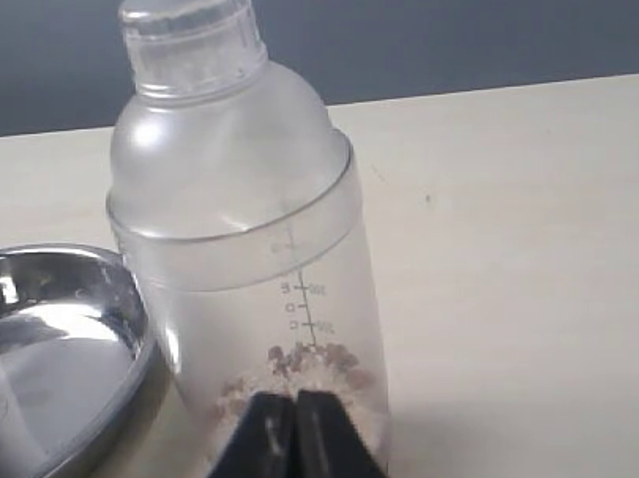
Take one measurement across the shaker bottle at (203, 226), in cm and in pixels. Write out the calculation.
Actual size ≈ 7.7 cm
Edge pixels: (115, 239), (362, 203)
Size in the image = sqrt((362 - 115)^2 + (239 - 203)^2) = 250 px
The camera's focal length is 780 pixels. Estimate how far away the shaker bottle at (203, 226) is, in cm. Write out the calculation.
Distance from the camera = focal length * actual size / size in the image = 780 * 7.7 / 250 = 24.0 cm
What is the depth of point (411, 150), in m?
0.54
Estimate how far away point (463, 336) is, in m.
0.37
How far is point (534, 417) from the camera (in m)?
0.32
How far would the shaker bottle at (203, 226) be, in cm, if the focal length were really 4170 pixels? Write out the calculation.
Distance from the camera = focal length * actual size / size in the image = 4170 * 7.7 / 250 = 128.4 cm
